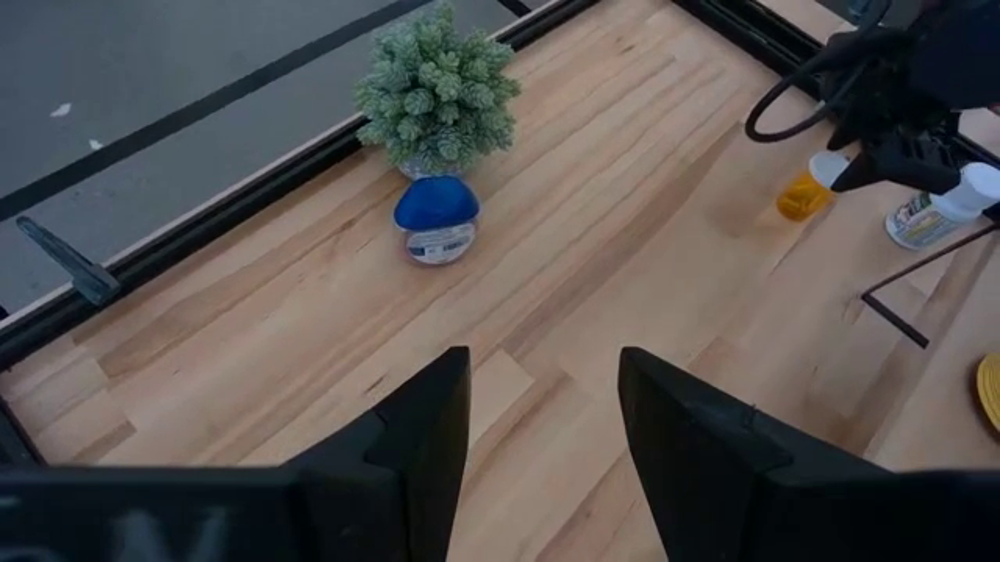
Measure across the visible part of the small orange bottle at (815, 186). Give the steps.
True span ≈ 3.7 cm
Edges: (801, 175), (830, 199)
Span in pixels = √((830 - 801)² + (199 - 175)²) = 38 px
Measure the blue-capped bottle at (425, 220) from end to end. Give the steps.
True span ≈ 6.7 cm
Edges: (394, 220), (475, 220)
Span in pixels = 475 - 394 = 81 px
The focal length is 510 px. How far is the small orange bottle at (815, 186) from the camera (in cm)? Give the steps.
Depth = focal length × true span / span in pixels = 510 × 3.7 / 38 = 49.7 cm
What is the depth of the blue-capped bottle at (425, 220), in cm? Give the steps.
Depth = focal length × true span / span in pixels = 510 × 6.7 / 81 = 42.2 cm
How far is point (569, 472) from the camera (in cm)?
41.3
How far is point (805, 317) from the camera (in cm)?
50.5
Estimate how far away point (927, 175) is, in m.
0.389
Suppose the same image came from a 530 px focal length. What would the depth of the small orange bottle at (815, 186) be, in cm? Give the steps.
Depth = focal length × true span / span in pixels = 530 × 3.7 / 38 = 51.6 cm
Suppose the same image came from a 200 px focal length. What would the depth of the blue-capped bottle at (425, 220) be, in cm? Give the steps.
Depth = focal length × true span / span in pixels = 200 × 6.7 / 81 = 16.5 cm
